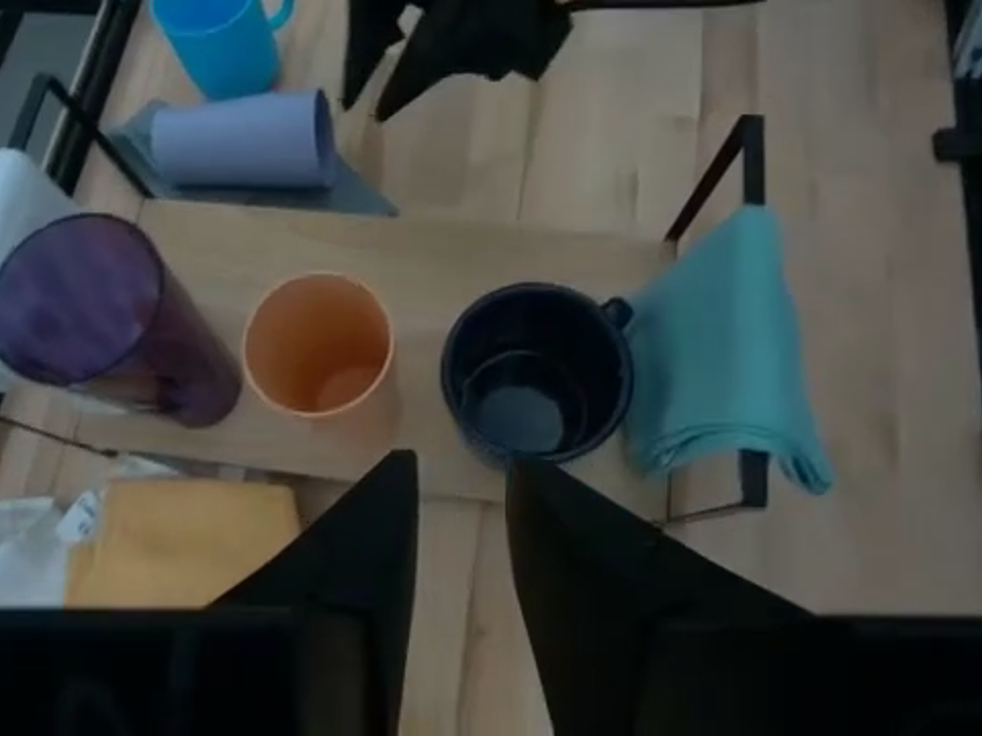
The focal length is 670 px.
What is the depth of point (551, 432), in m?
0.432
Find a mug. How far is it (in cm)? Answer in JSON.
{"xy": [217, 31], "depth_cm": 51.5}
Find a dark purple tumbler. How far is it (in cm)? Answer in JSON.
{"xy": [101, 330], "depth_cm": 36.7}
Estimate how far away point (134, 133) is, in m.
0.559
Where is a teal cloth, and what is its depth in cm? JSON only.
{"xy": [715, 326], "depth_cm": 32.2}
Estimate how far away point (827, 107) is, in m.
0.540
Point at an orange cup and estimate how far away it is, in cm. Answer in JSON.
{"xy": [318, 336], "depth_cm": 39.0}
